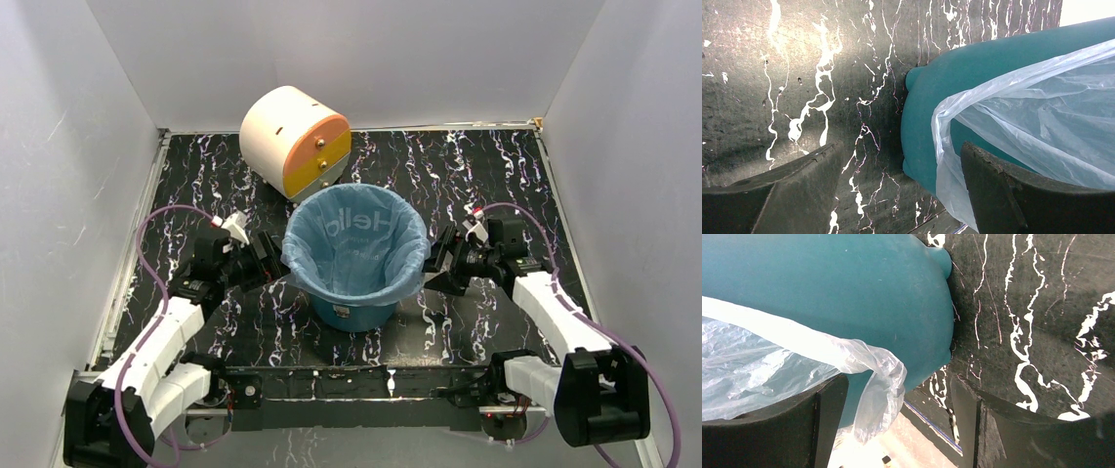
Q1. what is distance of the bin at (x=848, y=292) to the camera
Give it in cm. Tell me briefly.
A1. Somewhere near 15.2 centimetres.

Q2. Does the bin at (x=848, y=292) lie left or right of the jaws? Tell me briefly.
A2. Left, that's it.

